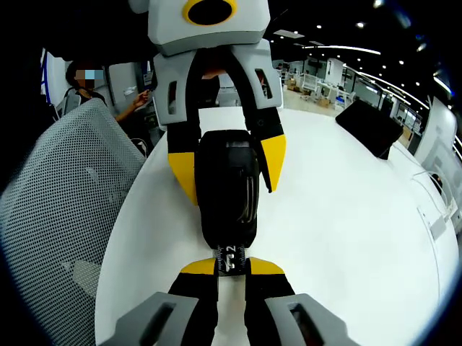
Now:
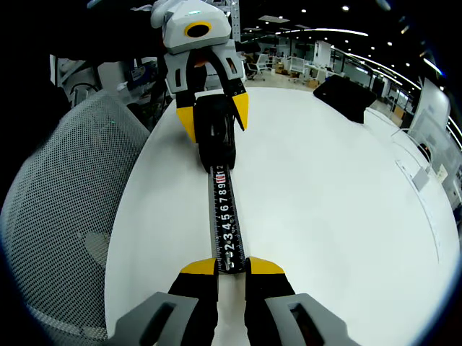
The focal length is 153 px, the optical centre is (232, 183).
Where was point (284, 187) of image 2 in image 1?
[310, 273]
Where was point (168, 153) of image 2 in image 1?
[160, 201]
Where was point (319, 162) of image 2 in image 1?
[351, 228]
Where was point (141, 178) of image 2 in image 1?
[125, 234]
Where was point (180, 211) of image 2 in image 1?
hidden
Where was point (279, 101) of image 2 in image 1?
[301, 129]
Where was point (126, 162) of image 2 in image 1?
[113, 196]
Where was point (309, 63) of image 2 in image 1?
[321, 81]
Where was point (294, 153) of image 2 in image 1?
[324, 216]
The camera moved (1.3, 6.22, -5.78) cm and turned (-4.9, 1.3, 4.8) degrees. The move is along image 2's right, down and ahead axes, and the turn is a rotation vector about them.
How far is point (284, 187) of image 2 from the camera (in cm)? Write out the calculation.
Same point in image 1: (310, 273)
Lens distortion: too large to triangulate
Depth by eye ≈ 17.4 cm
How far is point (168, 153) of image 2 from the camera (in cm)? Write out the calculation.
Same point in image 1: (160, 201)
Lens distortion: too large to triangulate
Depth by eye ≈ 22.6 cm
